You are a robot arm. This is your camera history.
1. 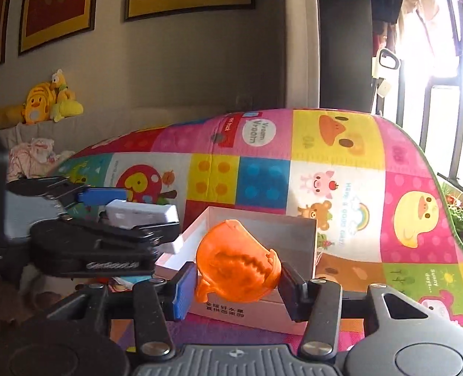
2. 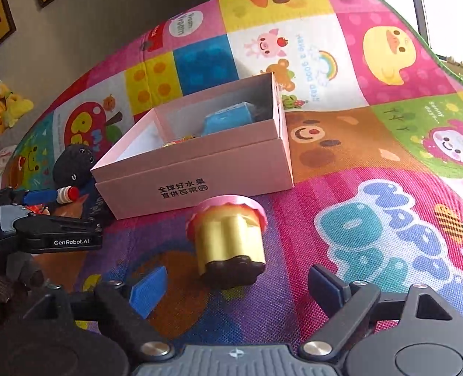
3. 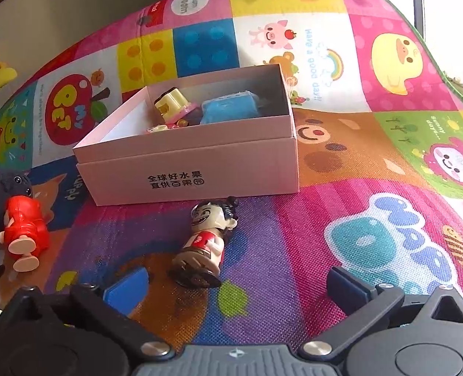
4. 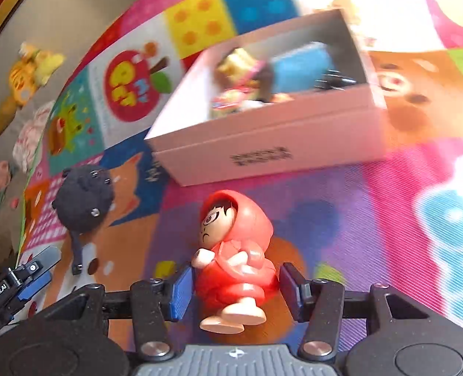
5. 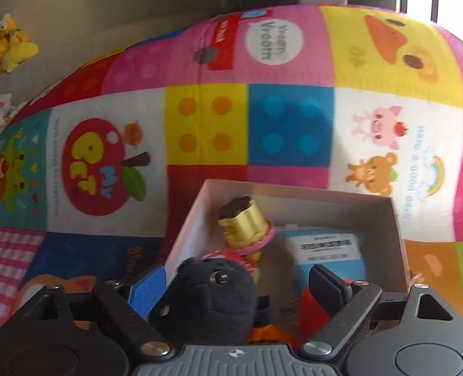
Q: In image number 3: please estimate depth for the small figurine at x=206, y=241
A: 16.1 centimetres
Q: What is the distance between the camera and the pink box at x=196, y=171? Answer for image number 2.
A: 24.4 centimetres
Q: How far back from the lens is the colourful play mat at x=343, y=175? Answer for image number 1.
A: 51.0 centimetres
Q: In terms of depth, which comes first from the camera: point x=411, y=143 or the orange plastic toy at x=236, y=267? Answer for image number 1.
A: The orange plastic toy at x=236, y=267
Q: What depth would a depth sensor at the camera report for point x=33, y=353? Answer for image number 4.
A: 4.4 centimetres
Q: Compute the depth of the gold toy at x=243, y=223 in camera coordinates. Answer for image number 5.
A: 26.1 centimetres
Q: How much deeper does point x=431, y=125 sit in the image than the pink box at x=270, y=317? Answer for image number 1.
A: 210.5 centimetres
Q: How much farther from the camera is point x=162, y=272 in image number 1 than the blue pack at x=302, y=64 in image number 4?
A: 7.7 centimetres
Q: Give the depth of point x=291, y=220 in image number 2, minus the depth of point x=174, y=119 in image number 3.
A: -13.6 centimetres
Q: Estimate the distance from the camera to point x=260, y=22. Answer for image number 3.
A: 38.8 centimetres
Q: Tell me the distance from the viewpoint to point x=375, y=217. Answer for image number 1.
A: 49.3 centimetres
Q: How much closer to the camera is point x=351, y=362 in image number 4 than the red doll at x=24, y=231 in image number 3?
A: 14.3 centimetres
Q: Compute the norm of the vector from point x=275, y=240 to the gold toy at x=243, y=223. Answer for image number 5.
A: 4.0 centimetres
